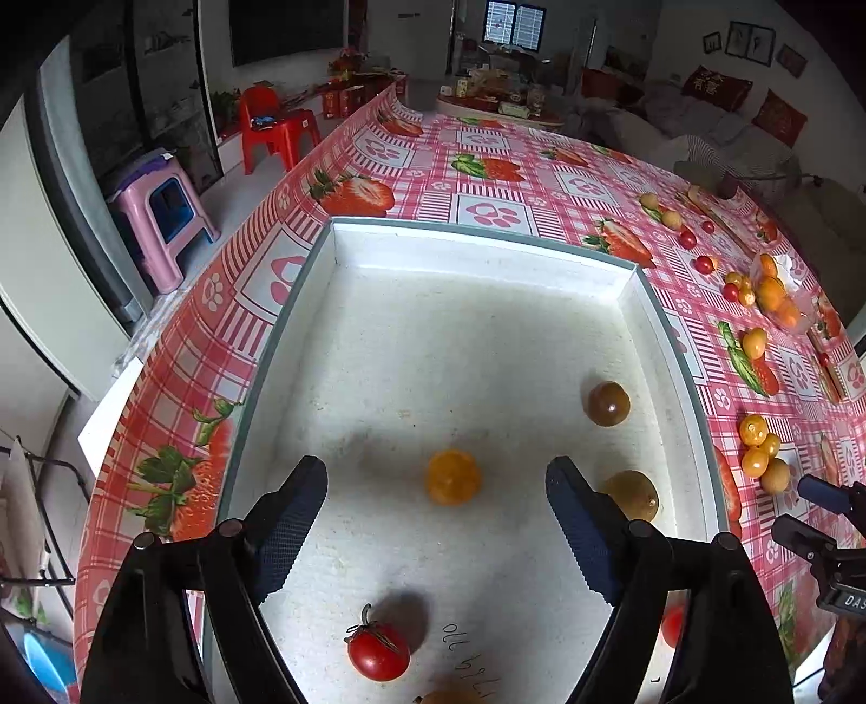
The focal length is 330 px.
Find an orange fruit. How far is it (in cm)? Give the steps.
Location: (452, 470)
Opposite edges: (426, 477), (480, 477)
Span in the image = 480 - 426 = 54 px
Real span ≈ 2.1 cm
Depth = focal length × real span / span in the image = 330 × 2.1 / 54 = 12.8 cm
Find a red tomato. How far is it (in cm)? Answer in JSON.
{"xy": [377, 649], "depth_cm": 8.0}
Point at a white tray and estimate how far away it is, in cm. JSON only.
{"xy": [413, 340], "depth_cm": 17.7}
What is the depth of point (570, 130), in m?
2.405
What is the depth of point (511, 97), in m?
1.304
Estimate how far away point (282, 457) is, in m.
0.134
